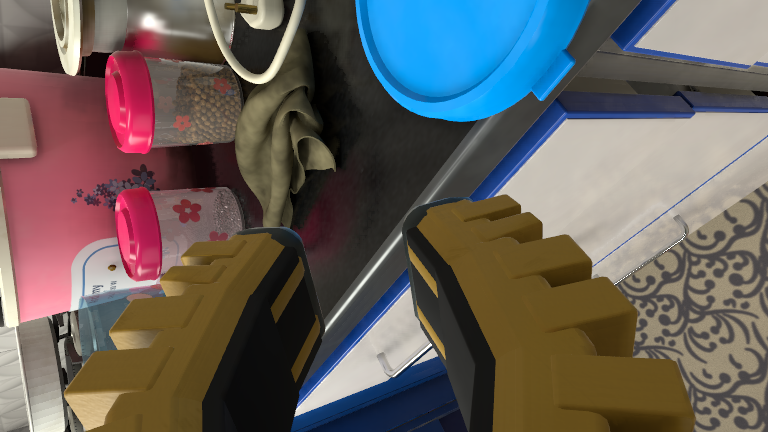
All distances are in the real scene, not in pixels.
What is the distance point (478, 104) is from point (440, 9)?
0.050 meters

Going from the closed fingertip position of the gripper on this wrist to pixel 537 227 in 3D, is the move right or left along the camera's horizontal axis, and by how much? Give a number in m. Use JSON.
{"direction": "right", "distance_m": 0.035}

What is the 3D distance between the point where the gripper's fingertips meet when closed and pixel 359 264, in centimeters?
23.5

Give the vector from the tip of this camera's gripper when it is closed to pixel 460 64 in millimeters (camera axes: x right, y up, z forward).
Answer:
(40, 87, 118)

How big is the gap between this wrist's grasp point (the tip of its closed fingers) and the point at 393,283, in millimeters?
284

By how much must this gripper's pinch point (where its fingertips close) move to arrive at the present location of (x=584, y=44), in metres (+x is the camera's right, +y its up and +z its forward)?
(0.092, 0.093, 0.108)

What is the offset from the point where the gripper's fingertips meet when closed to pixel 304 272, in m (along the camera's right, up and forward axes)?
(-0.013, 0.005, 0.001)

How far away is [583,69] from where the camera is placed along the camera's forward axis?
0.960 feet

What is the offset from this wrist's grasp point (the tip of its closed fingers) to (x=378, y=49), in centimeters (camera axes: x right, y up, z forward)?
(0.2, 10.9, 16.4)

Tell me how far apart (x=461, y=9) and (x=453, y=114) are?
0.046 m

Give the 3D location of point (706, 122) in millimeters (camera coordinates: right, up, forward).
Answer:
(250, 73, 401)

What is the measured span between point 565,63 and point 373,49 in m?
0.111

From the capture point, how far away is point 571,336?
7.5cm

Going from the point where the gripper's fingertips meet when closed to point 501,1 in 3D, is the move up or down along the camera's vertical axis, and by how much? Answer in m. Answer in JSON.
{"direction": "up", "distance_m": 0.107}

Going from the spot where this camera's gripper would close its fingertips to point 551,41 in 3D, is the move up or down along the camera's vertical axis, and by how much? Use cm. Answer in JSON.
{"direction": "up", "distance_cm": 8.7}

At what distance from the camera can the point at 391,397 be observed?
52.37 inches

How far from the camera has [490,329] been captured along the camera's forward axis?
8.0 cm

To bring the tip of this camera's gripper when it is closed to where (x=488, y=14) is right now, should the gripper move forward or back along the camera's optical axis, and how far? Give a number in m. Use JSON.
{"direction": "forward", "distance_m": 0.102}

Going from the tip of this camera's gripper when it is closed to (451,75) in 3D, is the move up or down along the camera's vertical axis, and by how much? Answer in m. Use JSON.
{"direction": "up", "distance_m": 0.084}

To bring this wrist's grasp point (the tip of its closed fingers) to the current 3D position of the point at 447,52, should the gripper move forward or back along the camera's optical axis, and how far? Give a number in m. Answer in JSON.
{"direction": "forward", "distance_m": 0.124}
